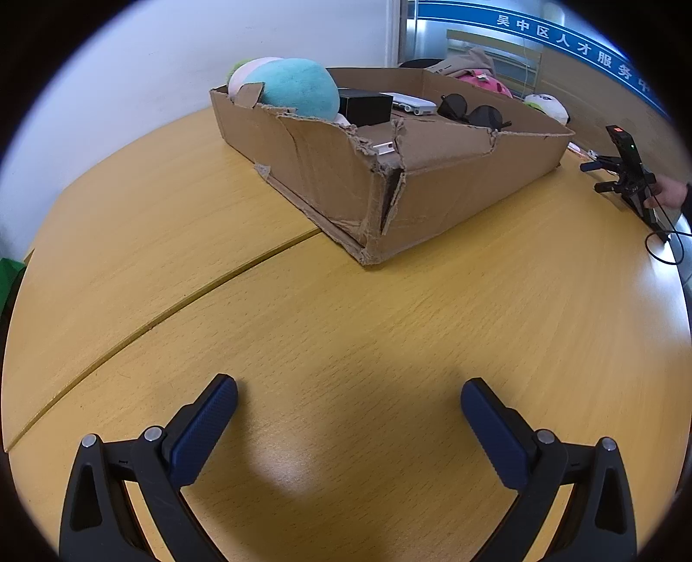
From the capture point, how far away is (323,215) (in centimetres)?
16.4

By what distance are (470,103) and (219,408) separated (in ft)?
1.846

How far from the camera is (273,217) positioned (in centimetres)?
18.0

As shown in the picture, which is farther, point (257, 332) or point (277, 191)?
point (277, 191)

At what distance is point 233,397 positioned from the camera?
0.100 meters

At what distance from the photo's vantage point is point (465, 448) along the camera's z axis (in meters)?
0.094

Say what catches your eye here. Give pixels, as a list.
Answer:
- black box [366, 108]
- torn cardboard box [433, 190]
- teal plush [299, 87]

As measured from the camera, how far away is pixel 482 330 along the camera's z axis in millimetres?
129

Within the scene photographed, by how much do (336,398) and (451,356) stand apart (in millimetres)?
59

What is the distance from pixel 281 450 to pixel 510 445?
0.087 m

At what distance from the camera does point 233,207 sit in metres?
0.189

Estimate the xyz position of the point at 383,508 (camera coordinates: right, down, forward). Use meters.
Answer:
(0.014, 0.085, 0.080)

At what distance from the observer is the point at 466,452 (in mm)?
93

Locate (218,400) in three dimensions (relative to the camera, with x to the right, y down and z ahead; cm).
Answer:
(-5.1, 4.0, 8.9)

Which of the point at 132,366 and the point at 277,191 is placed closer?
the point at 132,366

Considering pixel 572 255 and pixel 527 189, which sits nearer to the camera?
pixel 572 255

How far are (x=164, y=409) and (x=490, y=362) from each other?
6.56 inches

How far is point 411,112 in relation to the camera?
353mm
